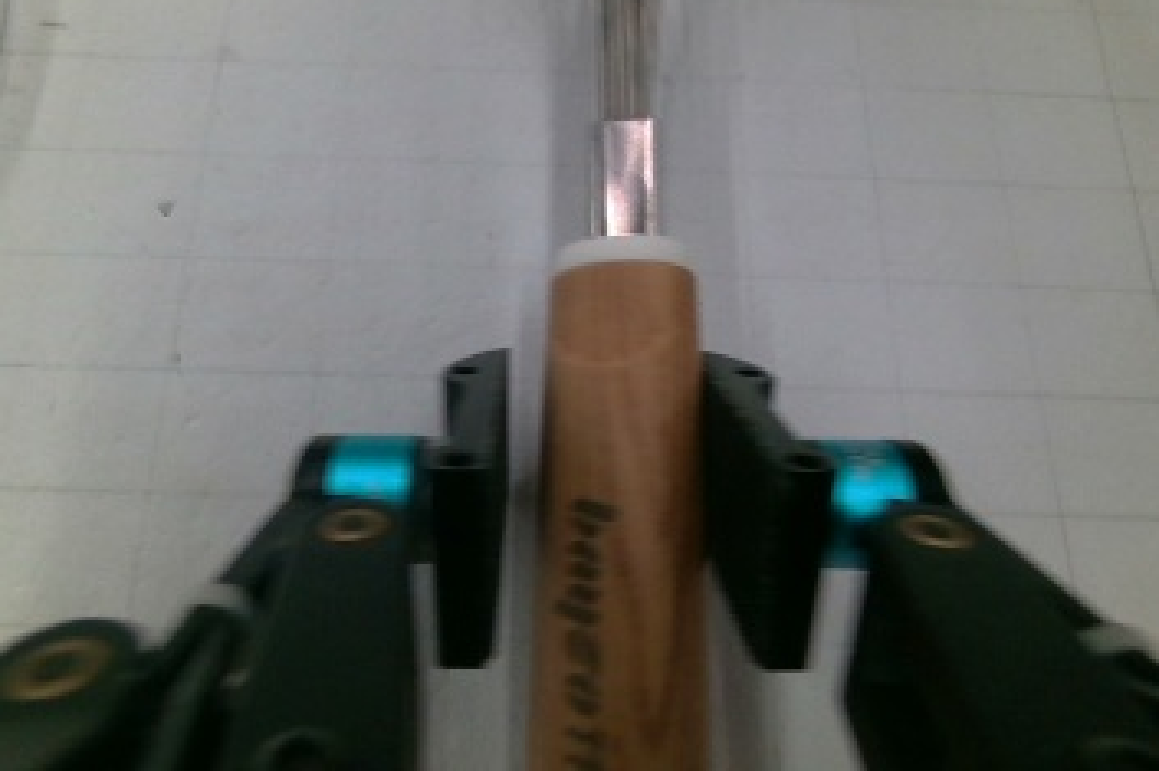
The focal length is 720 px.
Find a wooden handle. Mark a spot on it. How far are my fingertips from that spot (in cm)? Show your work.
Where the fingertips would meet: pixel (592, 424), depth ~ 11.4 cm
Wooden handle: pixel (622, 392), depth ~ 8.2 cm
Forward = object depth - fingertip depth = 8.2 - 11.4 = -3.2 cm
Right of the fingertips ~ 0.1 cm
Down from the fingertips ~ -0.6 cm
Total distance = sqrt(forward**2 + right**2 + down**2) = sqrt((-3.2)**2 + 0.1**2 + (-0.6)**2) = 3.3 cm
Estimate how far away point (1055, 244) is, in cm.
12.6
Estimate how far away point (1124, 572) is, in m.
0.11
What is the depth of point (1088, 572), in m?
0.11
